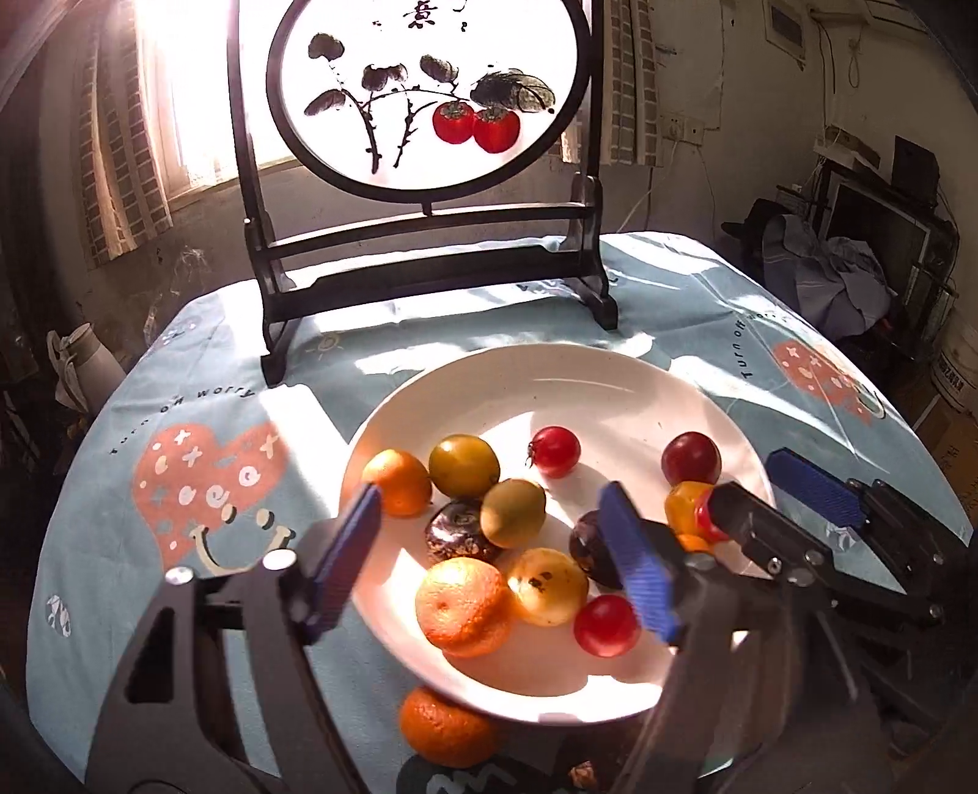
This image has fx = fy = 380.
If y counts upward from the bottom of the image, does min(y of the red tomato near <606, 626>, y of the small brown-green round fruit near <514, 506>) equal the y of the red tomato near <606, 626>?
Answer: yes
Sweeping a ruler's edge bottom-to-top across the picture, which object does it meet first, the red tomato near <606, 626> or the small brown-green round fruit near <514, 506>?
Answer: the red tomato
